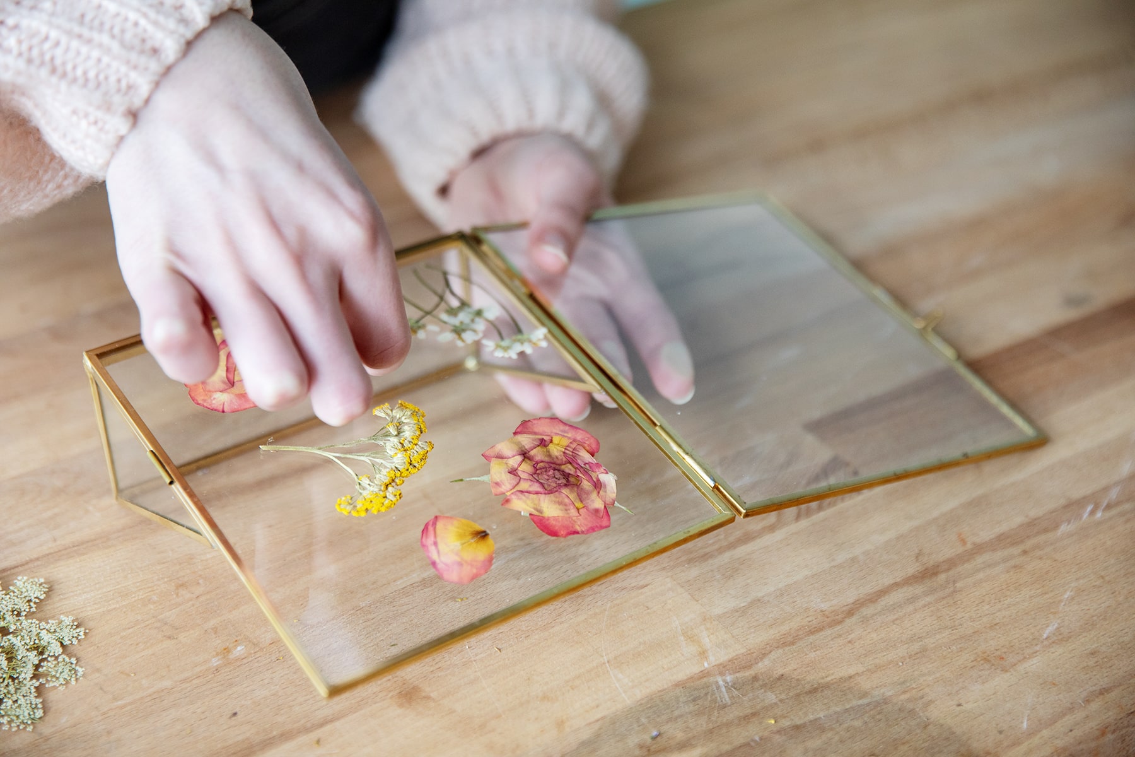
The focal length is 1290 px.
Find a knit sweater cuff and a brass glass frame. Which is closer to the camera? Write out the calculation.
Knit sweater cuff: at (504, 94), depth: about 54.9 cm
Brass glass frame: at (207, 454), depth: about 38.3 cm
Depths: 38.3 < 54.9
Answer: brass glass frame
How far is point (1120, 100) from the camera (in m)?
0.671
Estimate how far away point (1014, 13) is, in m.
0.749
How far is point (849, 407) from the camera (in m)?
0.450
